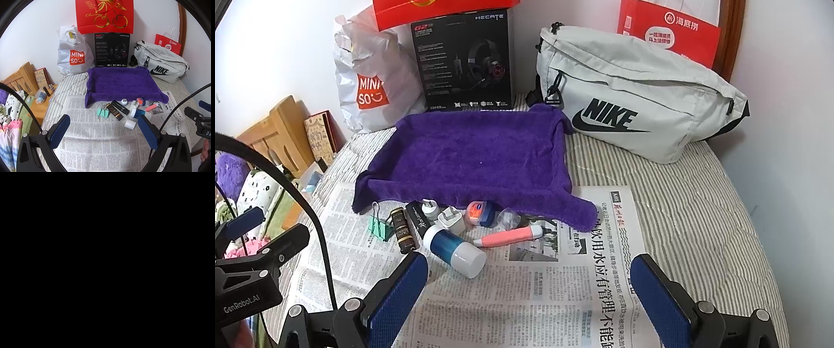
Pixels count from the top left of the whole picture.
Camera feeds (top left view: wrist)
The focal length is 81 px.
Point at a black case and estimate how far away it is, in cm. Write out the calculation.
Location: (120, 107)
Edge pixels: (111, 101), (128, 113)
Size in the image = √((128 − 111)² + (113 − 101)²) = 21 px
True size ≈ 8.1 cm
Distance = focal length × true size ÷ size in the image = 81 × 8.1 ÷ 21 = 31.2 cm
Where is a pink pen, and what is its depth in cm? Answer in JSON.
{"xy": [151, 107], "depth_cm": 28.4}
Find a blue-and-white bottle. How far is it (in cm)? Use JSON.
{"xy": [138, 112], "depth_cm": 24.9}
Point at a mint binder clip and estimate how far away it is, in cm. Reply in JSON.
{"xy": [103, 112], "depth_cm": 28.1}
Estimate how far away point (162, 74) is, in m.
0.40
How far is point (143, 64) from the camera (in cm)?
43.4
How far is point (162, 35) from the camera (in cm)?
35.6
